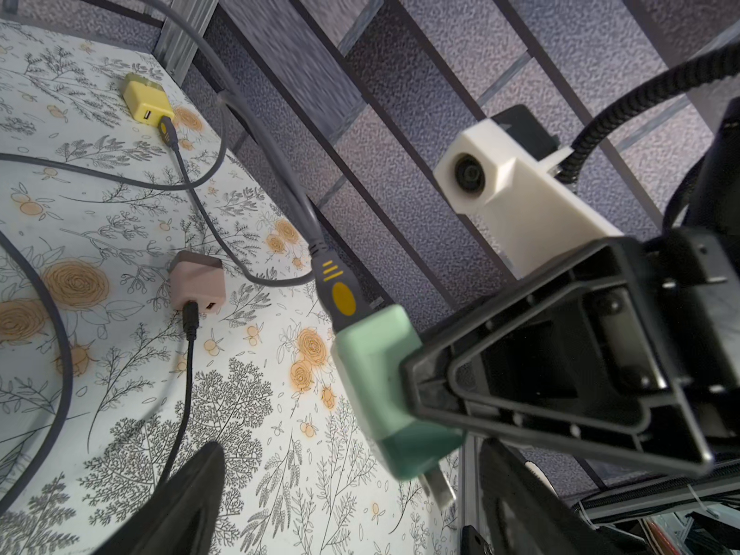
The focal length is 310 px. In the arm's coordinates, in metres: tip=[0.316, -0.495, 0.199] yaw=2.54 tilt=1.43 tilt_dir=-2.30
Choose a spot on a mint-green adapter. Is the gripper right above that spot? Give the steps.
Mint-green adapter: pixel (380, 385)
Where the gripper would land: (348, 452)
Error right in the picture ≈ -0.005 m, after correcting for the viewing angle (in raw pixels, the point is right of the landing spot)
Error up in the picture ≈ 0.010 m
Picture right, in the arm's axes = (cos(yaw), sin(yaw)) = (cos(2.54), sin(2.54)) = (-0.824, 0.566)
Picture up, in the arm's axes = (-sin(yaw), cos(yaw)) = (-0.566, -0.824)
Move = error right × picture right + error up × picture up = -0.005 × (-0.824, 0.566) + 0.010 × (-0.566, -0.824) = (-0.002, -0.011) m
Target = tip + move = (0.316, -0.495) + (-0.002, -0.011) = (0.314, -0.506) m
Length of the move = √((-0.002)² + (-0.011)²) = 0.011 m
Lined up (within 0.02 m)? 0.011 < 0.02, so yes
